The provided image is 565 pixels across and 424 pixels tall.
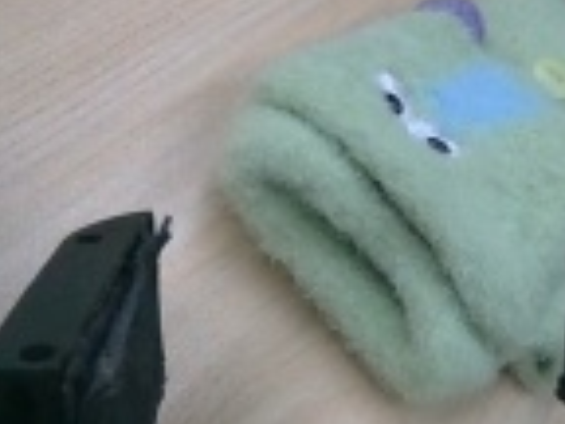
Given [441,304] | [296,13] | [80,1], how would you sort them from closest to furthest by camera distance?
1. [441,304]
2. [80,1]
3. [296,13]

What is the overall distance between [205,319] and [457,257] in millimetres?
46

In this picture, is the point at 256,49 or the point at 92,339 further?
the point at 256,49

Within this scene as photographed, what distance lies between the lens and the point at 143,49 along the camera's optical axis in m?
0.179

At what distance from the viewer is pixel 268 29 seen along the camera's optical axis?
19.4 cm

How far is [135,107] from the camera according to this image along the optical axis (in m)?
0.171

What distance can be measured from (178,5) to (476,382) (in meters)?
0.102

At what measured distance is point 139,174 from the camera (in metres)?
0.164

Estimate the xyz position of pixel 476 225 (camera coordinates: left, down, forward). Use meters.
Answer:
(-0.034, 0.002, 0.150)

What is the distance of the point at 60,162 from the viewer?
159 millimetres

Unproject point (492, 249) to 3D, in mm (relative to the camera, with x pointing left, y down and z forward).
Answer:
(-37, 7, 149)

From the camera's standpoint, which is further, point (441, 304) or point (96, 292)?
point (441, 304)

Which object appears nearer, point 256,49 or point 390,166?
point 390,166

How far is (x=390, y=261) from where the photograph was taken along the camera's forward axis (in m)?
0.150

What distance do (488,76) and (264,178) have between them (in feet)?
0.184

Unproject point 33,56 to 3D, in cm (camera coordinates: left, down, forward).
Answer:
(4.9, -3.1, 16.9)

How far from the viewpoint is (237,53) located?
188mm

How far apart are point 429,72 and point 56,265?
0.338 ft

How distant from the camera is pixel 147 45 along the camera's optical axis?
18.0 cm

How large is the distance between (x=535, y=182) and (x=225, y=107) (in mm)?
65

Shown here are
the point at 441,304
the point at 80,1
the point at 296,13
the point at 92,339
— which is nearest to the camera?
the point at 92,339

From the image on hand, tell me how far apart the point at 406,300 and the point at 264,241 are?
2.9 cm

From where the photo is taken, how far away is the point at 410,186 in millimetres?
148
